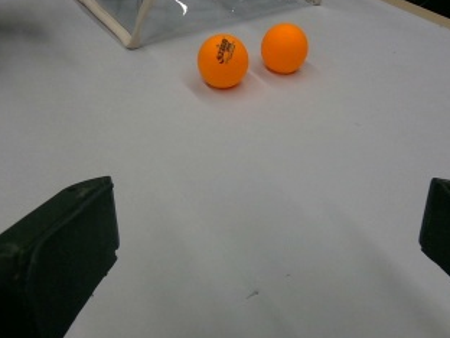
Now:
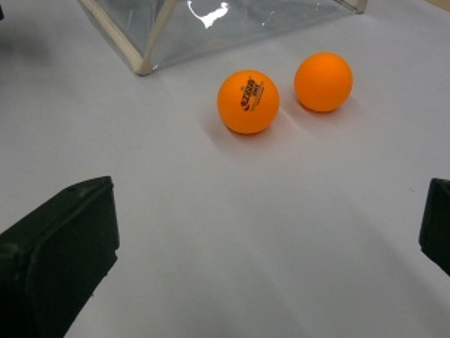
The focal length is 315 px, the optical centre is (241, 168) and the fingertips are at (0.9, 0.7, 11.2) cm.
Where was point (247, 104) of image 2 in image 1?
[222, 58]
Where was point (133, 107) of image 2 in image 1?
[125, 72]
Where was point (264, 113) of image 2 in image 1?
[236, 67]
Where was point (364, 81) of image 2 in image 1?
[319, 52]
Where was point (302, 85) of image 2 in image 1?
[267, 51]
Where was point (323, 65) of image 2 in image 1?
[284, 32]
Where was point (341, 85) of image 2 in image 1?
[298, 48]
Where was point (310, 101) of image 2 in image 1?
[274, 63]
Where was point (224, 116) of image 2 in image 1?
[203, 71]
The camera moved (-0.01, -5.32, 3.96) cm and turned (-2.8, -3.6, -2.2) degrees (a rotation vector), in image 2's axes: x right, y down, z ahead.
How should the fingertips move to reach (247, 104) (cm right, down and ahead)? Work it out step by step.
In image 1: (222, 58)
Lens distortion: small
Corrected for the turn = (222, 58) rotated by (2.8, 3.6, 2.2) degrees = (246, 40)
Disparity in y = 40 − 104 = -64 px
Pixels from centre = 40 − 168 = -128 px
Depth = (focal length × move down − pixels from centre × move ahead) / disparity = (315 × (-5.32) − (-128) × 3.96) / (-64) = (-1675.8 − (-506.88)) / (-64) = -1168.92 / (-64) = 18.3 cm
Right of the camera = (x − centre x) × depth / focal length = (247 − 241) × 18.3 / 315 = 0.3 cm
Down from the camera = (y − centre y) × depth / focal length = (104 − 168) × 18.3 / 315 = -3.7 cm
From the fingertips = (right, down, depth) − fingertips = (0.3, -3.7, 18.3) − (0.9, 0.7, 11.2) = (-0.6, -4.4, 7.1) cm
Between the fingers? no
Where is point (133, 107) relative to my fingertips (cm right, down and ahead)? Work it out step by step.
In image 1: (125, 72)
Lens distortion: small
Corrected for the turn = (125, 72) rotated by (2.8, 3.6, 2.2) degrees = (149, 53)
Disparity in y = 53 − 107 = -54 px
Pixels from centre = 53 − 168 = -115 px
Depth = (focal length × move down − pixels from centre × move ahead) / disparity = (315 × (-5.32) − (-115) × 3.96) / (-54) = (-1675.8 − (-455.4)) / (-54) = -1220.4 / (-54) = 22.6 cm
Right of the camera = (x − centre x) × depth / focal length = (133 − 241) × 22.6 / 315 = -7.7 cm
Down from the camera = (y − centre y) × depth / focal length = (107 − 168) × 22.6 / 315 = -4.4 cm
From the fingertips = (right, down, depth) − fingertips = (-7.7, -4.4, 22.6) − (0.9, 0.7, 11.2) = (-8.6, -5.1, 11.4) cm
Between the fingers? no
